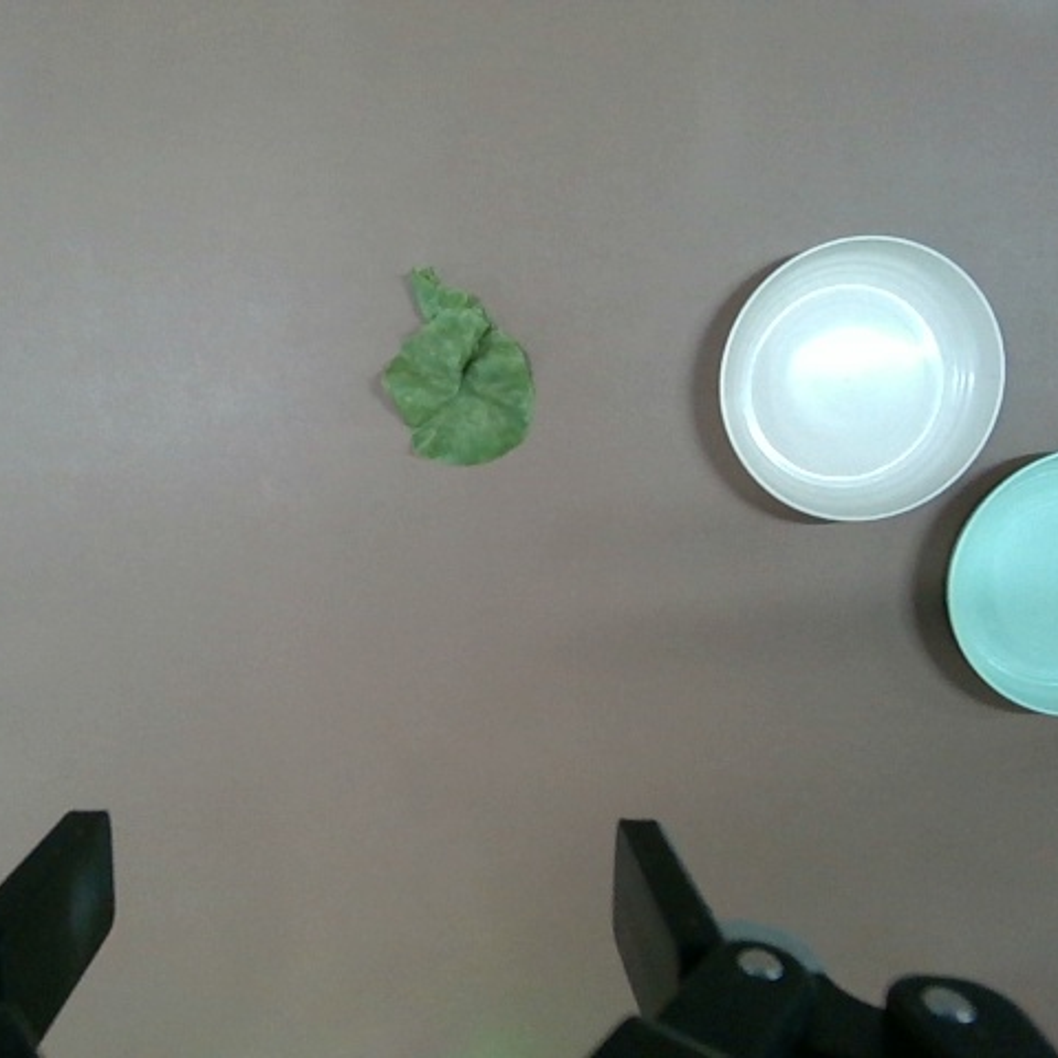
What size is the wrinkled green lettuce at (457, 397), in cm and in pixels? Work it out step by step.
Real size ≈ 11.2 cm
Edges: (440, 459), (482, 308)
Size in the image = √((482 − 440)² + (459 − 308)²) = 157 px
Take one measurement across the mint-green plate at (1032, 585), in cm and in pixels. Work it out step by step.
Real size ≈ 18.2 cm
Edges: (1032, 463), (1032, 708)
Size in the image = 708 − 463 = 245 px
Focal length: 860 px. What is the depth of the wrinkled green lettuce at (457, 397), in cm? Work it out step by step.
Depth = focal length × real size / size in the image = 860 × 11.2 / 157 = 61.4 cm
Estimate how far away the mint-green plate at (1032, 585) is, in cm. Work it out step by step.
Depth = focal length × real size / size in the image = 860 × 18.2 / 245 = 63.9 cm
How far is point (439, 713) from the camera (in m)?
0.659
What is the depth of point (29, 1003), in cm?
12.2
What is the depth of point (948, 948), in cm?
67.3
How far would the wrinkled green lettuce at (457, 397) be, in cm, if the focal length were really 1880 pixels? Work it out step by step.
Depth = focal length × real size / size in the image = 1880 × 11.2 / 157 = 134.1 cm
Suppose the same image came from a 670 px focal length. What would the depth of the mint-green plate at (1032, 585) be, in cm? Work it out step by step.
Depth = focal length × real size / size in the image = 670 × 18.2 / 245 = 49.8 cm
